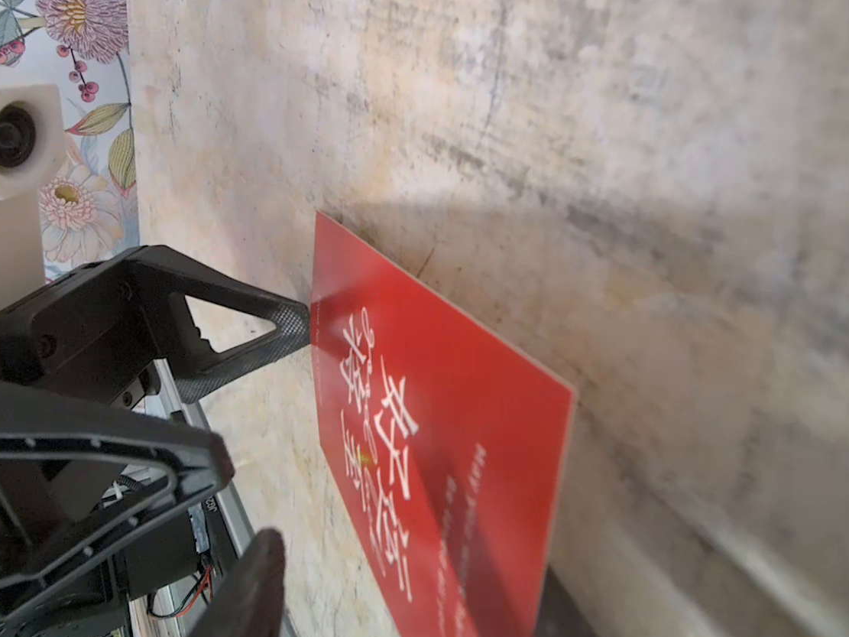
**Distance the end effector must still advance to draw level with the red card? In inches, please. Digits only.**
0.3

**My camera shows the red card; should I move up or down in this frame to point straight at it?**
up

